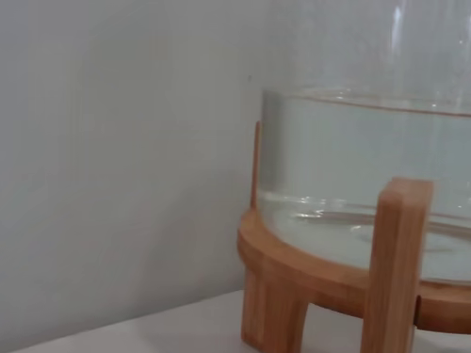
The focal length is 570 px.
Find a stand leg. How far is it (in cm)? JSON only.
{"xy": [404, 202], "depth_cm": 17.1}
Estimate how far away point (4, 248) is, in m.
0.334
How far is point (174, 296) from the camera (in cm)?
42.5
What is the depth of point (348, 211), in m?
0.241
